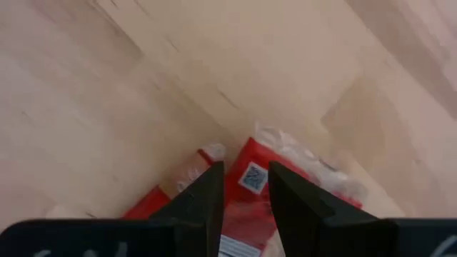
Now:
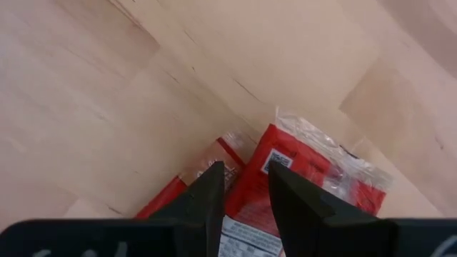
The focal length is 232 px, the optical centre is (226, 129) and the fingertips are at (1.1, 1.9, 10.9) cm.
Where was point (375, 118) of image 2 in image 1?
[355, 132]
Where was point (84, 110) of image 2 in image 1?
[67, 116]
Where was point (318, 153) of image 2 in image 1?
[297, 166]
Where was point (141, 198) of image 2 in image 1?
[120, 205]
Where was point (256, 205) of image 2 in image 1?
[233, 216]
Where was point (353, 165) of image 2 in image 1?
[332, 178]
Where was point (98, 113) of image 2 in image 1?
[81, 119]
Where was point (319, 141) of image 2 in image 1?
[298, 154]
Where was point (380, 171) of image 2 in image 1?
[357, 184]
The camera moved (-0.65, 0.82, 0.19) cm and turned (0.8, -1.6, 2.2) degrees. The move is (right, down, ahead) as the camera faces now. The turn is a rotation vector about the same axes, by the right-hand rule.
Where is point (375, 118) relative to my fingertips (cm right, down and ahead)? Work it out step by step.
Same point in image 1: (355, 132)
Lens distortion: small
Corrected for the turn = (355, 132) rotated by (-0.8, 1.6, -2.2) degrees = (364, 130)
Parallax in y = 130 − 118 = 12 px
Pixels from centre = 130 − 129 = 1 px
Depth = (focal length × move down − pixels from centre × move ahead) / parallax = (232 × 0.82 − 1 × 0.19) / 12 = (190.24 − 0.19) / 12 = 190.05 / 12 = 15.8 cm
Right of the camera ≈ 10.3 cm
Down from the camera ≈ -0.8 cm
Offset = (right, down, depth) − fingertips = (10.3, -0.8, 15.8) − (1.1, 1.9, 10.9) = (9.2, -2.7, 4.9) cm
Is that point where the fingertips would close? no
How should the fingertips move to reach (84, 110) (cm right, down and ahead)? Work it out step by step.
Same point in image 1: (67, 116)
Lens distortion: small
Corrected for the turn = (67, 116) rotated by (-0.8, 1.6, -2.2) degrees = (76, 125)
Parallax in y = 125 − 110 = 15 px
Pixels from centre = 125 − 129 = -4 px
Depth = (focal length × move down − pixels from centre × move ahead) / parallax = (232 × 0.82 − (-4) × 0.19) / 15 = (190.24 − (-0.76)) / 15 = 191 / 15 = 12.7 cm
Right of the camera = (x − centre x) × depth / focal length = (84 − 226) × 12.7 / 232 = -7.8 cm
Down from the camera = (y − centre y) × depth / focal length = (110 − 129) × 12.7 / 232 = -1.0 cm
Offset = (right, down, depth) − fingertips = (-7.8, -1.0, 12.7) − (1.1, 1.9, 10.9) = (-8.9, -2.9, 1.8) cm
Is that point where the fingertips would close? no
